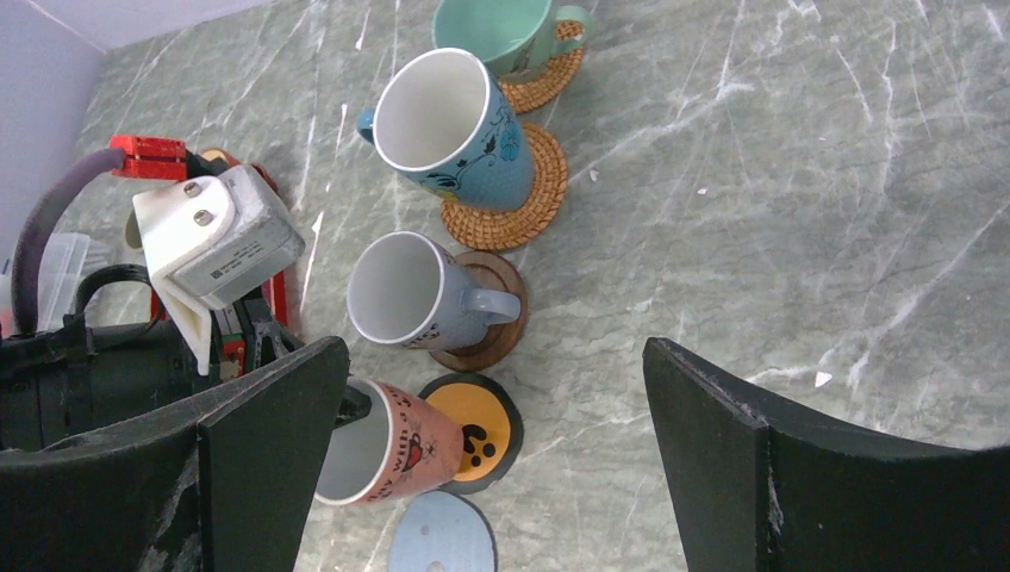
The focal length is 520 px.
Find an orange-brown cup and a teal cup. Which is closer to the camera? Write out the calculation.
Orange-brown cup: pixel (394, 453), depth ≈ 26.8 cm
Teal cup: pixel (499, 29), depth ≈ 39.9 cm
Compare the depths: 26.8 < 39.9
Closer to the camera: orange-brown cup
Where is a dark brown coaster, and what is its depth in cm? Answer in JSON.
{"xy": [488, 267], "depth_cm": 38.2}
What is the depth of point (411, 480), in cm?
29.1
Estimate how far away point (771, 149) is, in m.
0.327
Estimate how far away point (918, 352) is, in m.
0.269
